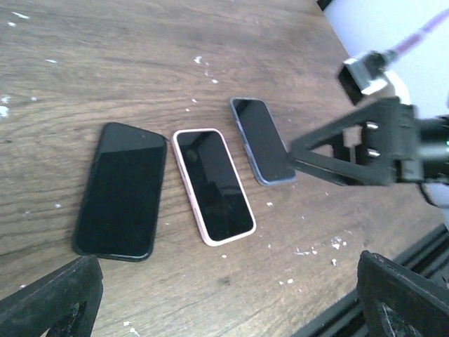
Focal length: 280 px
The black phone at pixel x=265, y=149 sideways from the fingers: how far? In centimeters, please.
5.7 right

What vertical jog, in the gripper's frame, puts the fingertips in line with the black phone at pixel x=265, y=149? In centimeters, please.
7.5 down

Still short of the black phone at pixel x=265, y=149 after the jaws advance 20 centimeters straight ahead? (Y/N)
Y

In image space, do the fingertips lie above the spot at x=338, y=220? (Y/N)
N

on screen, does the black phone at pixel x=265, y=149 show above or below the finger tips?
above

